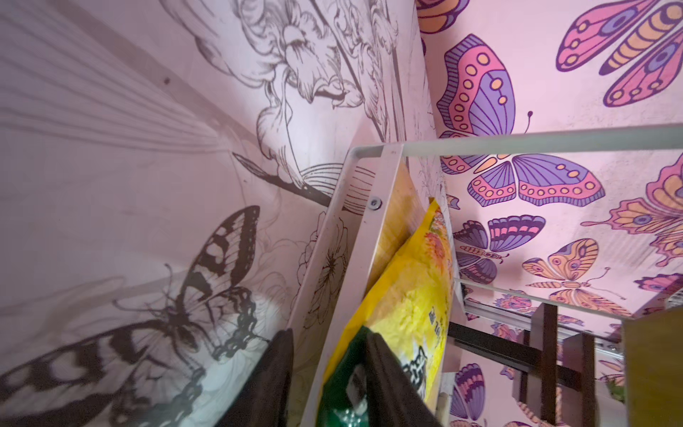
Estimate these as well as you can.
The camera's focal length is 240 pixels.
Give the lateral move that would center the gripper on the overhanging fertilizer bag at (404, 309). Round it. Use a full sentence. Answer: With respect to the gripper tips, the lateral displacement of the overhanging fertilizer bag at (404, 309) is 4 cm to the right.
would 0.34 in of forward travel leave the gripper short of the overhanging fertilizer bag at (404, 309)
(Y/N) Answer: Y
